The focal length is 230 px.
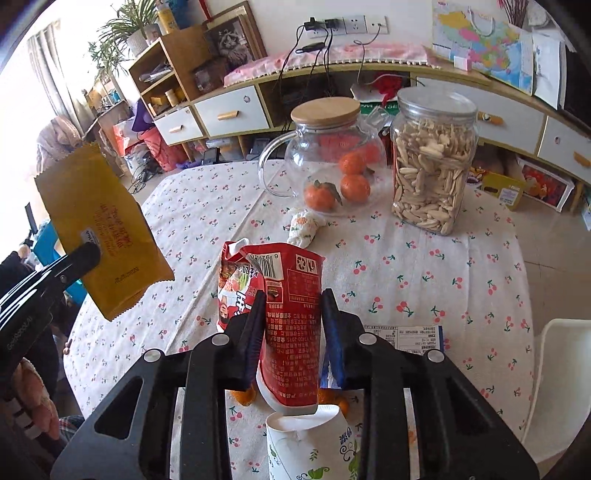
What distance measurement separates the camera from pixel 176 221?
0.383 m

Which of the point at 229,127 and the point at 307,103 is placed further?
the point at 229,127

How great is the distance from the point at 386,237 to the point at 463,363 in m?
0.168

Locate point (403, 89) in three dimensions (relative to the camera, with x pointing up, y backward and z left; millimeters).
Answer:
(158, -179, -112)

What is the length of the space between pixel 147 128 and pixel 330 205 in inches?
61.73

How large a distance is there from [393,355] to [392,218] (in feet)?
0.756

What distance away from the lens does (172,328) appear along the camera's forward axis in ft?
0.803

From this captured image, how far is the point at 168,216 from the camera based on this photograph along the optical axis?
1.317ft

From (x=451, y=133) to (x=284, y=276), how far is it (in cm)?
19.1

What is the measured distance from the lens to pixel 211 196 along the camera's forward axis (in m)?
0.394

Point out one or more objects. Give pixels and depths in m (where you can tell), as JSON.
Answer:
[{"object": "red snack bag", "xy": [292, 318], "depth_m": 0.100}, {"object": "white chair", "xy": [558, 369]}, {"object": "crumpled white wrapper", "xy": [303, 227], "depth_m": 0.265}, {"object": "paper cup", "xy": [310, 439]}, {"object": "printed blue-edged leaflet", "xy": [406, 334], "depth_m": 0.164}]

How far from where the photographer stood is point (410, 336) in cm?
16.2

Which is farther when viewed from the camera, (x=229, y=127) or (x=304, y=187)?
(x=229, y=127)

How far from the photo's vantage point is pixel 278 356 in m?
0.095

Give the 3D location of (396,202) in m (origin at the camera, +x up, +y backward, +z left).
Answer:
(0.047, -0.258, -0.123)

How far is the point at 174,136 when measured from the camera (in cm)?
107.1

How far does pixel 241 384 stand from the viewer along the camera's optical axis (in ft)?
0.207

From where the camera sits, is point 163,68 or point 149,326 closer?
point 149,326
